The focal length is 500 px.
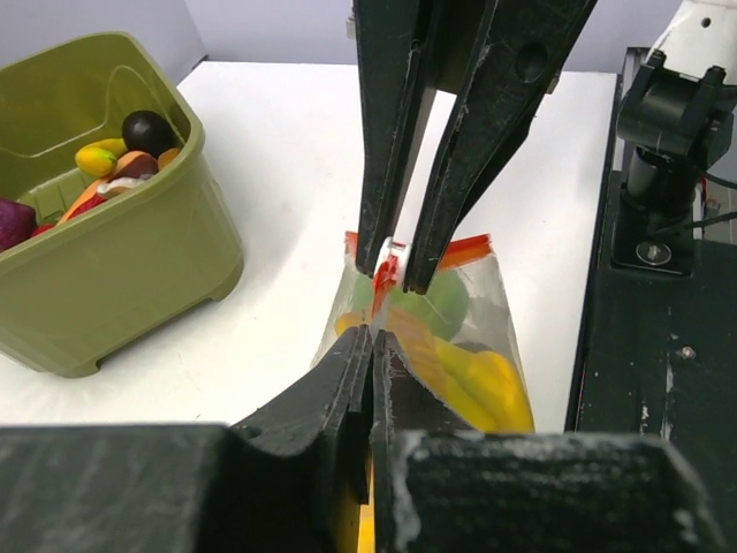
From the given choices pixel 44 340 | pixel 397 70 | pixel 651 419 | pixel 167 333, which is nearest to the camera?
pixel 397 70

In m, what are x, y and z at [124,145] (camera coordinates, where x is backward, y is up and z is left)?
(-0.663, 0.170, 0.316)

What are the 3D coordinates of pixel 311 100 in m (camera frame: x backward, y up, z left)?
(-0.755, 0.263, 0.085)

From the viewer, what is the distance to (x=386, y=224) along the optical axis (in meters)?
0.16

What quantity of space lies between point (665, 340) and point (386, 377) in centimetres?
38.9

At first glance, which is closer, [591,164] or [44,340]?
[44,340]

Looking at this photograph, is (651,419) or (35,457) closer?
(35,457)

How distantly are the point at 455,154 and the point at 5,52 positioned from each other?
2.492 feet

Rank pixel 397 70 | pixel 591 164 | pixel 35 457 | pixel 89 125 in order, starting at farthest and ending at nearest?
pixel 89 125, pixel 591 164, pixel 397 70, pixel 35 457

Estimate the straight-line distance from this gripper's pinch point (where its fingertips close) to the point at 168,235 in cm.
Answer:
34.1

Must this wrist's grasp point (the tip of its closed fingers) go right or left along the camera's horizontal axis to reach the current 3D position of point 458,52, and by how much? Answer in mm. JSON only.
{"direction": "right", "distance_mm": 28}

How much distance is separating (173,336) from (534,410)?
1.164ft

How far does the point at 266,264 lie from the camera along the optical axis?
554 millimetres

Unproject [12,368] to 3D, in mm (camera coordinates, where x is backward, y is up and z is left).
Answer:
(-527, -95, 368)

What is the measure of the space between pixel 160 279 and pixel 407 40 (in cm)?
39.0

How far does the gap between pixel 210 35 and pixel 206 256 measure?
0.62 meters

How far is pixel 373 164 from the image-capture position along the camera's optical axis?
152 mm

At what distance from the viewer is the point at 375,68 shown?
0.454 ft

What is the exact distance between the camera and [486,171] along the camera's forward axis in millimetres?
156

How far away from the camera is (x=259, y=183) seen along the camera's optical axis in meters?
0.65

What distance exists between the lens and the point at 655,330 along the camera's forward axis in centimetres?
41.2

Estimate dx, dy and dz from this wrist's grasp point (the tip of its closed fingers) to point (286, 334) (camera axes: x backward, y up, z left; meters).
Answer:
(-0.338, -0.038, 0.081)

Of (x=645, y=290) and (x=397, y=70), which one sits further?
(x=645, y=290)

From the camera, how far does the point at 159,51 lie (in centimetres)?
86.8

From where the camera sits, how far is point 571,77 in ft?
2.22

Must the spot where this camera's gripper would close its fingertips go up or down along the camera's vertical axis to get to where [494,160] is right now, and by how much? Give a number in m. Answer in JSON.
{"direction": "up", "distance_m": 0.054}

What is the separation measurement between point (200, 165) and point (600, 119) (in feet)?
1.56
